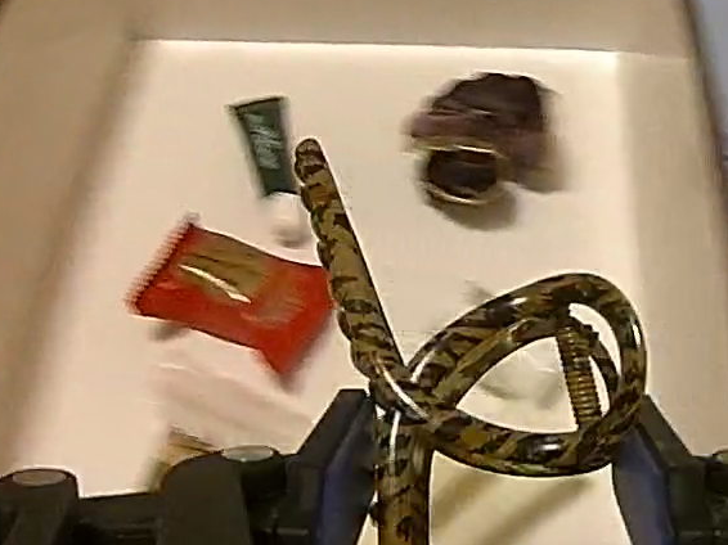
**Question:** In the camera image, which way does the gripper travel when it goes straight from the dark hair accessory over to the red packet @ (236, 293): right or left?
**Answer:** Left.

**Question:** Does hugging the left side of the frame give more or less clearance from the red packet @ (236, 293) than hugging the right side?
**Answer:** Less.

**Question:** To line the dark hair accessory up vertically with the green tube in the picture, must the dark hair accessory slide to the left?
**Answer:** Yes.

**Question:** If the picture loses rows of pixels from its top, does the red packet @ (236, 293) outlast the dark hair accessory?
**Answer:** Yes.

